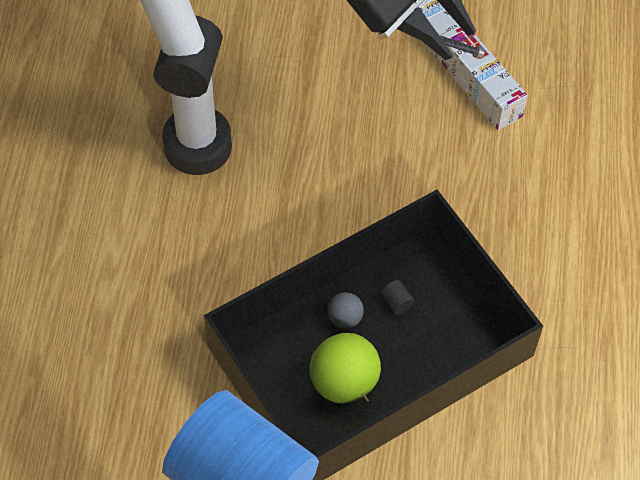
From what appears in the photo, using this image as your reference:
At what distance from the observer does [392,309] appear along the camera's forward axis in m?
1.652

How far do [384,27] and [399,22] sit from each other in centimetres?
2.0

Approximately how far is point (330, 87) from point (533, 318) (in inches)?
16.47

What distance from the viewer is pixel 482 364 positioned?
1562 mm

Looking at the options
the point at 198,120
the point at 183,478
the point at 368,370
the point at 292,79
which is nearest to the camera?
the point at 183,478

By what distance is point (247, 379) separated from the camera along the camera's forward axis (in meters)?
1.541

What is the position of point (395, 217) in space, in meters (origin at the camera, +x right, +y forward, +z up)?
(0.084, 1.644, 0.025)

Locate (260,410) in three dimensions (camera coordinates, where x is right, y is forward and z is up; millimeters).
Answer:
(-62, 1550, -178)

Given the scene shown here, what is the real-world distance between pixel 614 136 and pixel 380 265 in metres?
0.338

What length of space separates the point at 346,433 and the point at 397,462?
6.3 centimetres

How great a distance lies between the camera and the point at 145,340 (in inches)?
64.75

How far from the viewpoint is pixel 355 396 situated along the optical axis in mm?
1567

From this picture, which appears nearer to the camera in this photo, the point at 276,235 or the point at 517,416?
the point at 517,416

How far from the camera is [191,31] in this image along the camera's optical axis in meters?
1.558

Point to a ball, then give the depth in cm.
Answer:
[345,310], 162.1 cm

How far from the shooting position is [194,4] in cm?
187.9

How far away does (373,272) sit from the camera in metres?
1.687

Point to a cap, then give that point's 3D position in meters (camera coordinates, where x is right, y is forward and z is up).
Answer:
[397,297], at (0.086, 1.643, -0.064)
